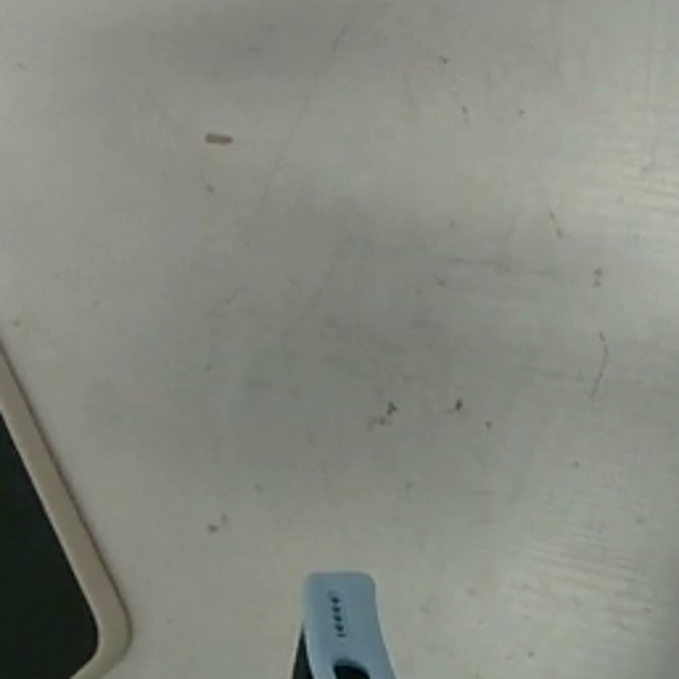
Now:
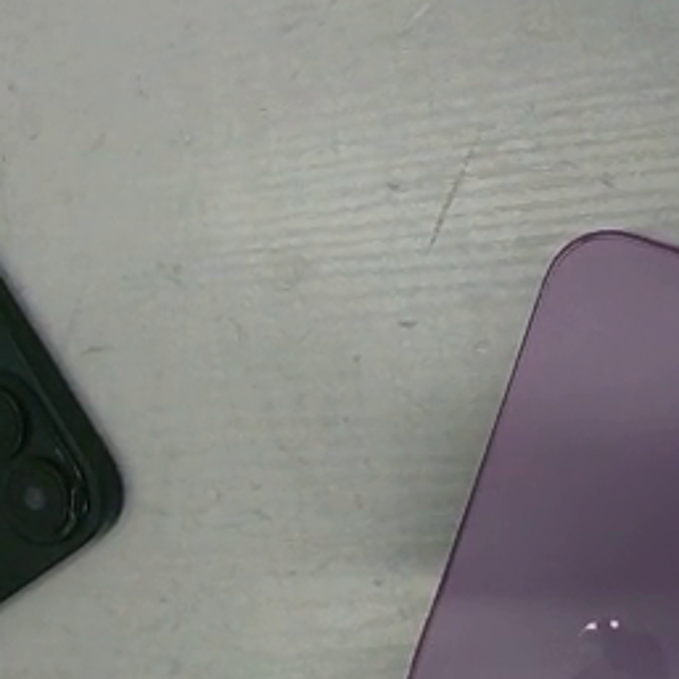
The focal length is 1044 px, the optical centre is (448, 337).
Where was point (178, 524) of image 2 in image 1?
out of view
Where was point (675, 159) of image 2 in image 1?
out of view
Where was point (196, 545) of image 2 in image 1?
out of view
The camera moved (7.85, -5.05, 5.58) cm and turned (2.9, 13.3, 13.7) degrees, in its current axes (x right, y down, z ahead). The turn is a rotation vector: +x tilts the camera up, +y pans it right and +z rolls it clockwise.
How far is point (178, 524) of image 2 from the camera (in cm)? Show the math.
Match in image 1: out of view, so can't triangulate
Depth ≈ 20.5 cm
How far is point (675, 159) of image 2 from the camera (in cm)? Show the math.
Match in image 1: out of view, so can't triangulate
Depth ≈ 16.6 cm
